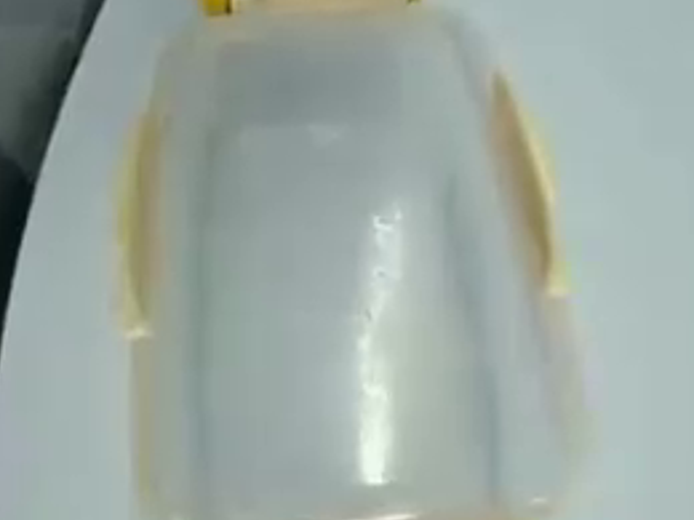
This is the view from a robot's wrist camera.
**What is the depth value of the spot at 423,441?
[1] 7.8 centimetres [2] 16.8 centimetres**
2

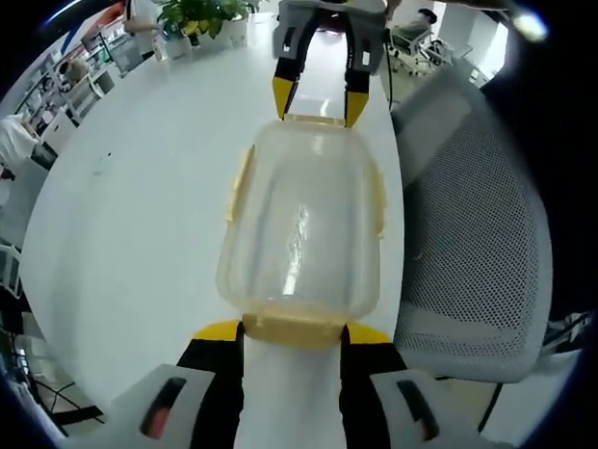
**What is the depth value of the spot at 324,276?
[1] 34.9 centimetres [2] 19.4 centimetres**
2

